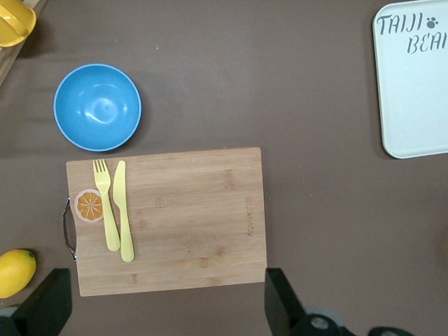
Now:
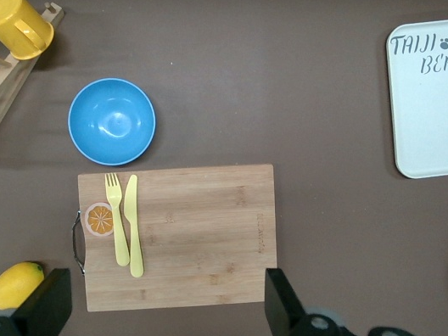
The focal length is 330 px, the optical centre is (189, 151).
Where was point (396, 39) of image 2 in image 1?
[382, 19]
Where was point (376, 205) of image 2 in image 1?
[363, 186]
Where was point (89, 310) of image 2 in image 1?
[82, 294]
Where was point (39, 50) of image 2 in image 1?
[21, 36]
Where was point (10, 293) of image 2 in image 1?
[2, 279]
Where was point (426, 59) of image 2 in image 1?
[412, 39]
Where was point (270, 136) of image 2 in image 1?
[257, 119]
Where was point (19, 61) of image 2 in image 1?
[2, 48]
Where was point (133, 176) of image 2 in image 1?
[121, 162]
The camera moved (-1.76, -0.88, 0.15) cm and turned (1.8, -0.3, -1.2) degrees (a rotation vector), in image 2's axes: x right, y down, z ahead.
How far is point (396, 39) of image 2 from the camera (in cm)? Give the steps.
Match in image 1: (382, 19)
Lens distortion: small
With the camera's turn undone = (382, 19) rotated by (-1.8, 0.3, 1.2) degrees = (385, 35)
Shift in x = 385 - 396 = -11 px
Pixels from centre = 385 - 189 = 196 px
Depth = (focal length × move right - pixels from centre × move ahead) / shift = (330 × (-1.76) - 196 × 0.15) / (-11) = (-580.8 - 29.4) / (-11) = -610.2 / (-11) = 55.5 cm
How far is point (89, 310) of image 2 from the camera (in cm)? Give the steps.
Match in image 1: (82, 294)
Lens distortion: small
With the camera's turn undone = (82, 294) rotated by (-1.8, 0.3, 1.2) degrees = (79, 304)
Shift in x = 79 - 89 = -10 px
Pixels from centre = 79 - 189 = -110 px
Depth = (focal length × move right - pixels from centre × move ahead) / shift = (330 × (-1.76) - (-110) × 0.15) / (-10) = (-580.8 - (-16.5)) / (-10) = -564.3 / (-10) = 56.4 cm
